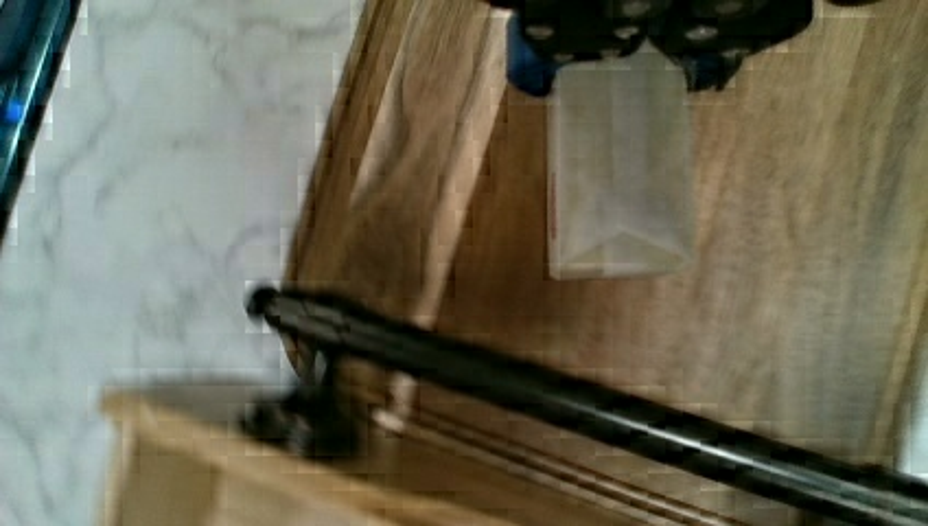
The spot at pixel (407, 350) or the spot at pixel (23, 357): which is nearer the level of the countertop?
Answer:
spot at pixel (23, 357)
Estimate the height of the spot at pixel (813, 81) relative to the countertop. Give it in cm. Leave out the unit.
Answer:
1.5
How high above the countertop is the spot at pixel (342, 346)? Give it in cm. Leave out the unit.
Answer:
8.1
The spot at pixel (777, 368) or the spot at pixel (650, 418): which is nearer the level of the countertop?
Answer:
spot at pixel (777, 368)
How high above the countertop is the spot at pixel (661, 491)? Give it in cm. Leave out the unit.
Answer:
1.5
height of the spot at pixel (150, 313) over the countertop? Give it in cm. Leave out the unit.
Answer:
0.0
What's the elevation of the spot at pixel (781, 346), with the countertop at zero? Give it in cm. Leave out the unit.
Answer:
1.6
